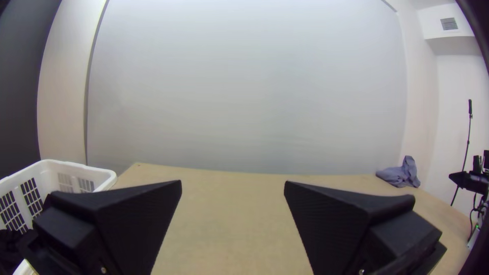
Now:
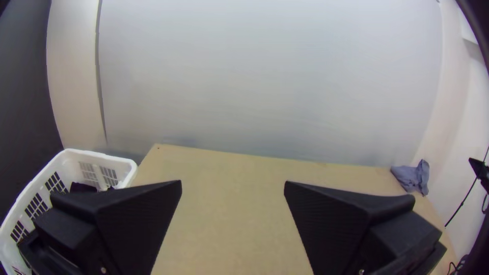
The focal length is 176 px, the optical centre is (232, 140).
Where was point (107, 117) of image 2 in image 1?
[90, 141]
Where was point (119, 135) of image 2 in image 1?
[101, 160]
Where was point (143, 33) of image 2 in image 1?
[132, 59]
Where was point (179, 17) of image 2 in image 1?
[165, 46]
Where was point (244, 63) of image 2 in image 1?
[222, 87]
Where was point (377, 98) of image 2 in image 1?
[350, 109]
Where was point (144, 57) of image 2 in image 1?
[131, 82]
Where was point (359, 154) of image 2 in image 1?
[342, 168]
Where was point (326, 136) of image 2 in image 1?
[306, 153]
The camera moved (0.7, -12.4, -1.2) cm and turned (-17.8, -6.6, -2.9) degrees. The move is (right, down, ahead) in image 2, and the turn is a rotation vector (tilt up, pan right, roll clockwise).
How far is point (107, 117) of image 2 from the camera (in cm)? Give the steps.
In image 1: (90, 141)
Lens distortion: too large to triangulate
Depth by eye ≈ 69.3 cm
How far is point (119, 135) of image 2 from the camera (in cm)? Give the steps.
In image 1: (101, 160)
Lens distortion: too large to triangulate
Depth by eye ≈ 72.9 cm
